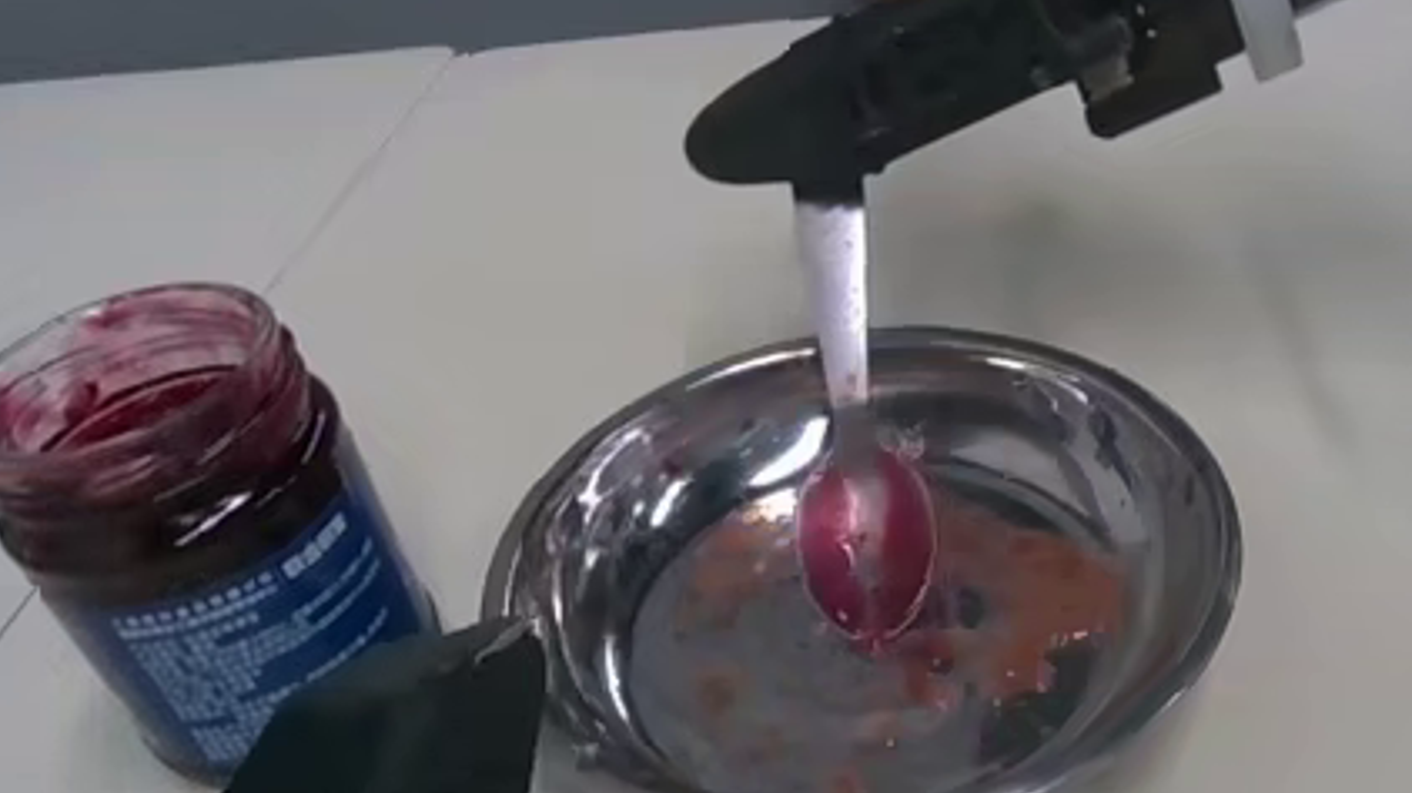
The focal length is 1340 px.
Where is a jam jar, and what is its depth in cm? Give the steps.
Pixel: (172, 480)
Endpoints: (50, 608), (336, 405)
Apparent size = sqrt((336 - 50)^2 + (608 - 405)^2) = 351 px
True size: about 5.6 cm
Depth = focal length * true size / apparent size = 1340 * 5.6 / 351 = 21.4 cm
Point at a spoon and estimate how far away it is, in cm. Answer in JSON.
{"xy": [864, 523], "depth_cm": 25.7}
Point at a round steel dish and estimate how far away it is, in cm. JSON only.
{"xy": [721, 717], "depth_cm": 24.8}
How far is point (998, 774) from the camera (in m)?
0.214
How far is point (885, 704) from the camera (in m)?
0.246
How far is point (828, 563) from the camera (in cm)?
25.9
